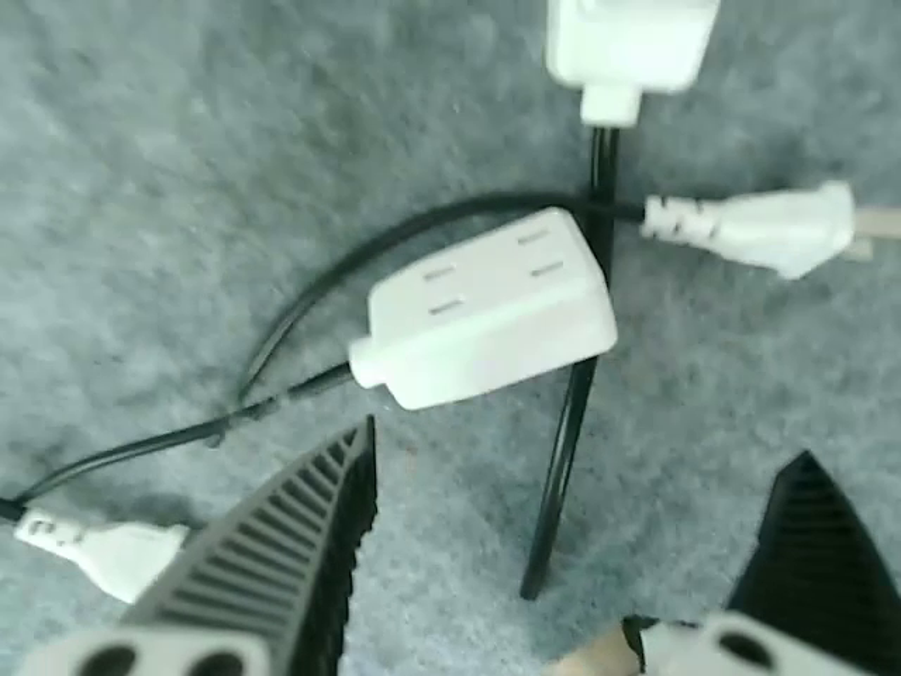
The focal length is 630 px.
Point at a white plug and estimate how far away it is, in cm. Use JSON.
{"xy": [508, 306], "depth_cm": 13.4}
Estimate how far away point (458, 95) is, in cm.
13.9
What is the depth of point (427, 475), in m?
0.173
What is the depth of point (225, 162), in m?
0.144
